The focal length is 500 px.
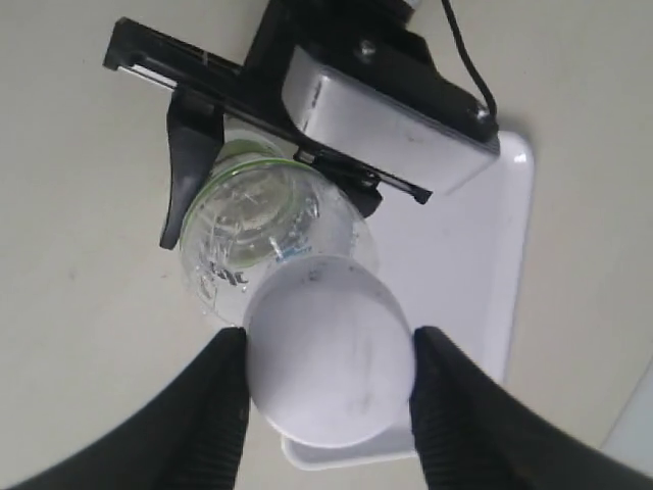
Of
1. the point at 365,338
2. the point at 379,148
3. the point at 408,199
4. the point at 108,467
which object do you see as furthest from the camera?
the point at 408,199

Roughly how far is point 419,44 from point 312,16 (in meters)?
0.063

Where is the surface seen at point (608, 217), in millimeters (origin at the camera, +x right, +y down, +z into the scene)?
(267, -6, 478)

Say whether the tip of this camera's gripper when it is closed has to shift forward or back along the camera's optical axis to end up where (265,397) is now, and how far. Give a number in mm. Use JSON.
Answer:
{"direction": "back", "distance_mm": 19}

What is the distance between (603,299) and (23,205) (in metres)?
0.495

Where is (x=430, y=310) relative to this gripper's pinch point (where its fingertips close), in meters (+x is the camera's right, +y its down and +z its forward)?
(0.084, 0.037, 0.291)

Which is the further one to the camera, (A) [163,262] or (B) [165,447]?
(A) [163,262]

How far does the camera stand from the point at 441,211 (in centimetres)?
40.2

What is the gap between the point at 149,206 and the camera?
0.319m

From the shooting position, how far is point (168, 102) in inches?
12.42

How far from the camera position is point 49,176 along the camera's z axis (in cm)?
29.6

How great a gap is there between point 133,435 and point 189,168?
6.37 inches

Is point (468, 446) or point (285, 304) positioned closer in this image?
point (468, 446)

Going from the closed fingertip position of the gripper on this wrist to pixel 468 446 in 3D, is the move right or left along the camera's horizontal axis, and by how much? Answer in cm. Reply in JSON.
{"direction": "right", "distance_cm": 2.1}

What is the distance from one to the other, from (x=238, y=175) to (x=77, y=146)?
162 millimetres

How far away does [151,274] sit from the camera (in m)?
0.325

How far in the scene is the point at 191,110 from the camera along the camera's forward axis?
22.2 centimetres

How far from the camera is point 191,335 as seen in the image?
1.114 ft

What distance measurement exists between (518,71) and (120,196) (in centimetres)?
32.0

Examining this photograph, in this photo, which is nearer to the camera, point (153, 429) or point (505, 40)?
point (153, 429)

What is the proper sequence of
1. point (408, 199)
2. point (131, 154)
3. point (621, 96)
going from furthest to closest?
point (621, 96) > point (408, 199) > point (131, 154)

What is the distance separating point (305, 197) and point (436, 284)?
0.837ft

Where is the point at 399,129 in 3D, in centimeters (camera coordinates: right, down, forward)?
(2.3, -3.0, 15.7)

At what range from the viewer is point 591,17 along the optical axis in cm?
43.4

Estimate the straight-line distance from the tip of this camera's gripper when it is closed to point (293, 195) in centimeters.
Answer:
7.7

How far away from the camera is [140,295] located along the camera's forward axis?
32.4cm

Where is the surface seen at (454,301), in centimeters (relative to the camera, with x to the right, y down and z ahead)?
(10.8, 6.4, 41.9)
